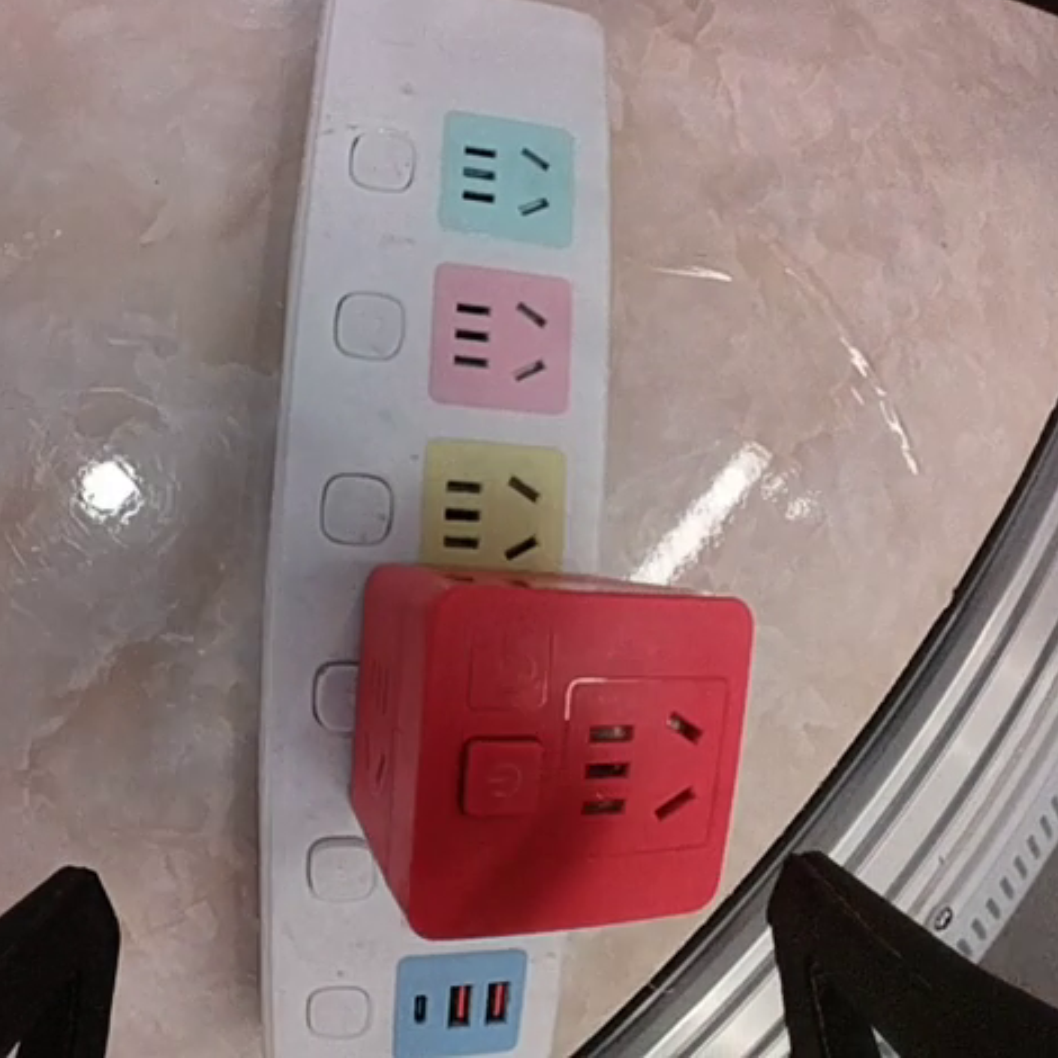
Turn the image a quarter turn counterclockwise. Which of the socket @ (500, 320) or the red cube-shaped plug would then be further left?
the socket
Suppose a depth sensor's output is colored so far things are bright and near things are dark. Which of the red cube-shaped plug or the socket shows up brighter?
the socket
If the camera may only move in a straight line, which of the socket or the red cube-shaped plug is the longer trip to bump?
the socket
